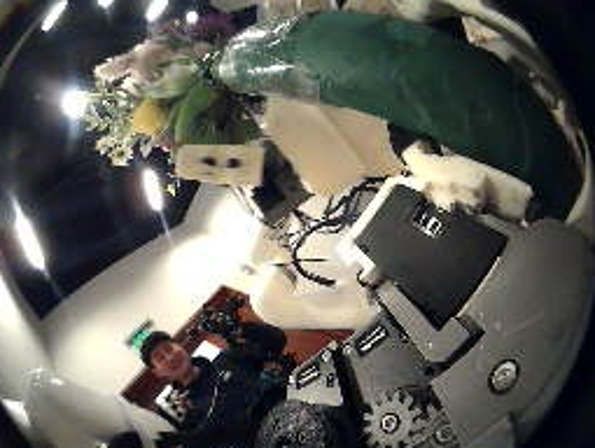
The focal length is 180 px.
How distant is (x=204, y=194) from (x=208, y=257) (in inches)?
51.47

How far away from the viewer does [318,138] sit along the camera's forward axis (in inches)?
4.38

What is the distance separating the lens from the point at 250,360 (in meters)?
0.644

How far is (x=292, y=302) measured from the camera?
41.0 centimetres

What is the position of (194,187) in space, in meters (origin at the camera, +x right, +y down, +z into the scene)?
(-2.013, -0.744, 3.128)

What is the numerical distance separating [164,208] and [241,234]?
1.545 metres

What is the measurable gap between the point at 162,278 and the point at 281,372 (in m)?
1.905

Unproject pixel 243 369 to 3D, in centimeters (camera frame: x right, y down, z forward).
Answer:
(-22.0, 64.0, 60.3)

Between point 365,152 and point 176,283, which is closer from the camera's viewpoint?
point 365,152

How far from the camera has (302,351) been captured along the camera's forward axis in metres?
1.301

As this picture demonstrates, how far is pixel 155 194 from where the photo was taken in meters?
2.128

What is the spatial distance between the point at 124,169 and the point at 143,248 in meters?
1.249

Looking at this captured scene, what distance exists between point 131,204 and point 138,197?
0.519 feet

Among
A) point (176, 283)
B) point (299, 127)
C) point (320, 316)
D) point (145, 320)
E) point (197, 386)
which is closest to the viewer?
point (299, 127)

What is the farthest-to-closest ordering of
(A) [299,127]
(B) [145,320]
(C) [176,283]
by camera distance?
(C) [176,283] > (B) [145,320] > (A) [299,127]

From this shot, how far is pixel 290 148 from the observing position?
0.113 meters

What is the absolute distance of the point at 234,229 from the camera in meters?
2.518

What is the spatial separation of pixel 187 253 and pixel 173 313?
0.981 meters

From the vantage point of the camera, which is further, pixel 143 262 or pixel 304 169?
pixel 143 262

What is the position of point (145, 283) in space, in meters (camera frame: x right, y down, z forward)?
(-1.813, 0.707, 1.591)

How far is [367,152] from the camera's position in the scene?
0.115 meters

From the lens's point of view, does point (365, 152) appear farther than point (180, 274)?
No

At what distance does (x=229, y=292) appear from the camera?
1709 mm
